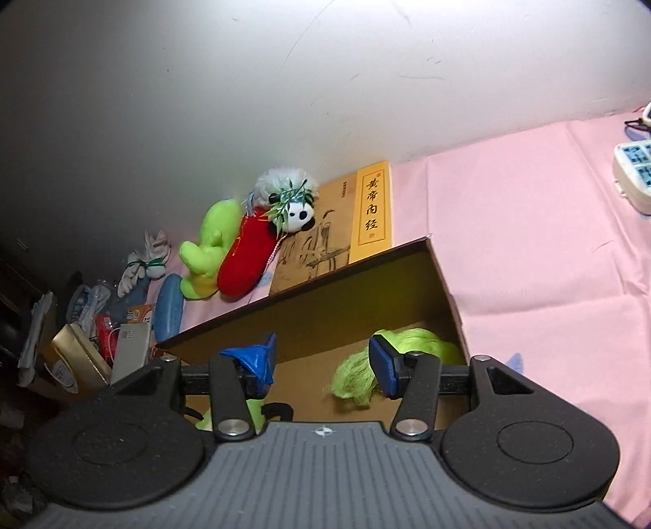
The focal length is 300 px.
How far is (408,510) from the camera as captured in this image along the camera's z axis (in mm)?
35

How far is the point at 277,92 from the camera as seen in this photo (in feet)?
1.338

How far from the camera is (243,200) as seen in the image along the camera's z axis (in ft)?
1.948

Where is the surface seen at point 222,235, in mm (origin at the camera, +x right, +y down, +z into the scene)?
(-189, -55, 539)

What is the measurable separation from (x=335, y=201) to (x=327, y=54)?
22.9 centimetres

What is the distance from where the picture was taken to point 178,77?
389 mm

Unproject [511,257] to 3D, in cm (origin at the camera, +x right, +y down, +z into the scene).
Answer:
(19.4, -0.7, 27.5)

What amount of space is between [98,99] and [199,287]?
451 mm

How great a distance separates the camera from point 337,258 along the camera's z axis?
401 millimetres

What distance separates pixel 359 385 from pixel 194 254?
36.1 cm

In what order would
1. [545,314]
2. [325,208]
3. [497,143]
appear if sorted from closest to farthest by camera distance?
[545,314], [497,143], [325,208]

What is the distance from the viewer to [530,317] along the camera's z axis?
0.758ft

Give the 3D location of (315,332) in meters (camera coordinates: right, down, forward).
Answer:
(-0.010, 0.068, 0.302)

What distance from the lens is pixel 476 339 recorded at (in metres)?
0.252

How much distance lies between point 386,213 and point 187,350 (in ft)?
0.991

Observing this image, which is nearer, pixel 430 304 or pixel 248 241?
pixel 430 304

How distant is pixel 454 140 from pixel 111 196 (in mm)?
787

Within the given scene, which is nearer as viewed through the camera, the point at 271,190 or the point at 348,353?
the point at 348,353

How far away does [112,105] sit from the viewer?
1.399 feet

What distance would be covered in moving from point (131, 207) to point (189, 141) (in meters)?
0.308

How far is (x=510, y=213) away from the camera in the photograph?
0.303 meters

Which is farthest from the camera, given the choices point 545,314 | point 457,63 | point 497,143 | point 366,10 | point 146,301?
point 146,301

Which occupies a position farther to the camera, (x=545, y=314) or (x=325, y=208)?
(x=325, y=208)
